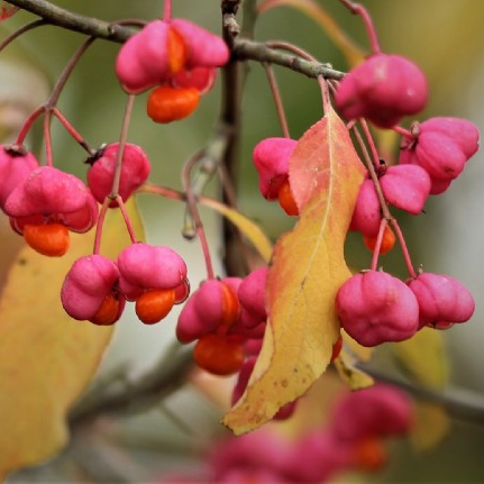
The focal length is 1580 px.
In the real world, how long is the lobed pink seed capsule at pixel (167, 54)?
about 1.4 cm
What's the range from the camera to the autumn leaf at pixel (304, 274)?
about 19.2 cm
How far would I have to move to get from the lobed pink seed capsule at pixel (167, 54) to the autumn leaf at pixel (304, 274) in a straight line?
about 3.2 cm
